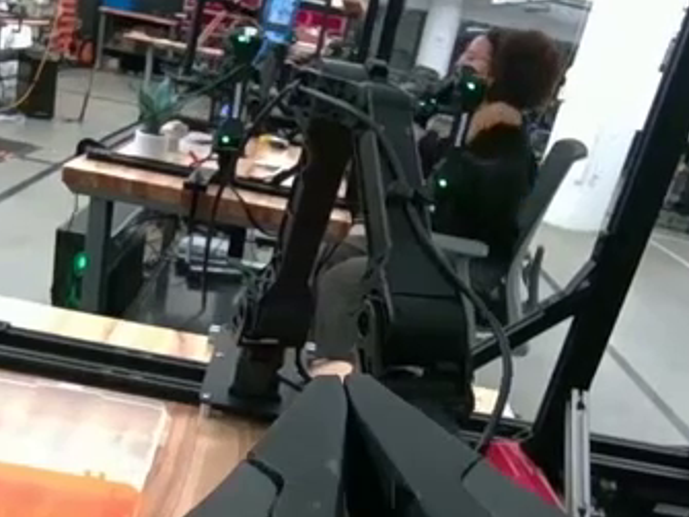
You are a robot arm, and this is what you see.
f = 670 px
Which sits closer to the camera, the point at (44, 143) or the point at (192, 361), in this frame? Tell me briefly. Closer: the point at (192, 361)
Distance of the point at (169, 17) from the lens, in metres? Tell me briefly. I'd say 5.28 m.
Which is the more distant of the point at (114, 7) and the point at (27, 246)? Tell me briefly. The point at (114, 7) is deeper.
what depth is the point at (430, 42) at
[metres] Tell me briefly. It's 5.48 m away.
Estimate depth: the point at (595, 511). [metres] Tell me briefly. Around 0.84 m.
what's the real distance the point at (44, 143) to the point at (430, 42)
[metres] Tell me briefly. It comes to 3.21 m.
